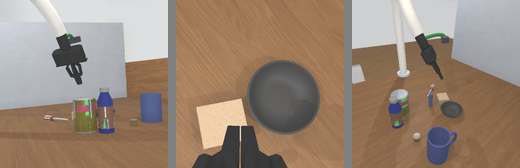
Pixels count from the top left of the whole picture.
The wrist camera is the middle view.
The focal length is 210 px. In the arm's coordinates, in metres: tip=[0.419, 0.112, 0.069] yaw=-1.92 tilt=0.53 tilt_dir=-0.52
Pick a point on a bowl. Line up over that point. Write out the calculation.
Bowl: pixel (283, 97)
Where the gripper would land: (231, 131)
Offset right in the picture: about 0.080 m
Offset up in the picture: about 0.052 m
Picture right, in the arm's axes = (cos(yaw), sin(yaw)) = (cos(-1.92), sin(-1.92)) = (-0.342, -0.940)
Picture up, in the arm's axes = (-sin(yaw), cos(yaw)) = (0.940, -0.342)
Move = offset right * picture right + offset up * picture up = 0.080 * (-0.342, -0.940) + 0.052 * (0.940, -0.342) = (0.022, -0.093) m
Goal = tip + move = (0.419, 0.112) + (0.022, -0.093) = (0.441, 0.019) m
Distance to move = sqrt(0.022^2 + (-0.093)^2) = 0.096 m
Already lined up (within 0.02 m)? 0.096 >= 0.02, so no
